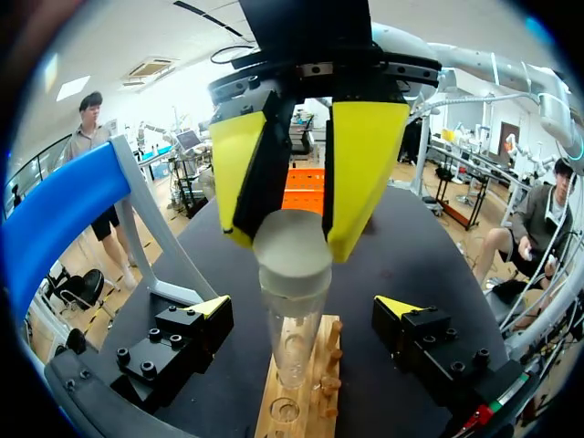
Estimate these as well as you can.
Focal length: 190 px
Of the point at 186,186 and the point at 316,104, the camera is closer to the point at 186,186.
Measured from the camera, the point at 359,84 is 6.8cm away.
The point at 423,287 is at a depth of 27.9cm.
The extra depth of the point at 364,328 over the point at 252,97 is 15.6cm.
